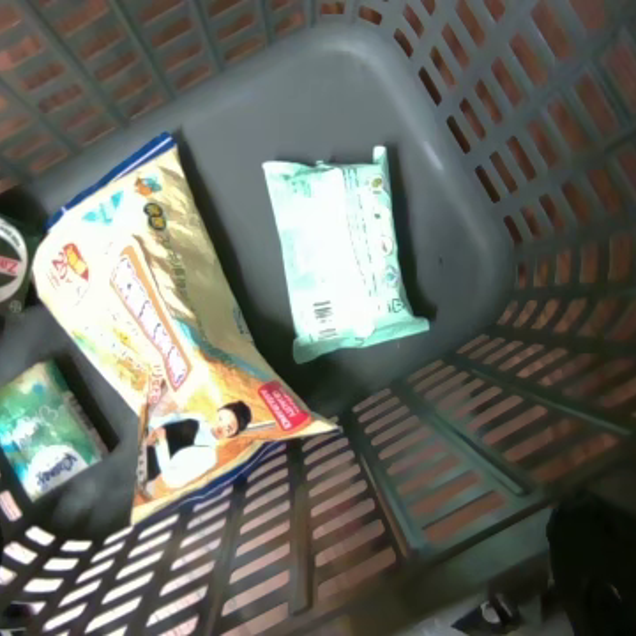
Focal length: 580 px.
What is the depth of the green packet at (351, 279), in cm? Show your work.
Actual span ≈ 11.2 cm
Edge pixels: (333, 165), (362, 347)
Span in the image = √((362 - 333)² + (347 - 165)²) = 184 px
Distance from the camera = focal length × actual span / span in the image = 580 × 11.2 / 184 = 35.3 cm
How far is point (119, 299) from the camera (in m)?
0.35
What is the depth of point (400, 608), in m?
0.14
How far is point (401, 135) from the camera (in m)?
0.38
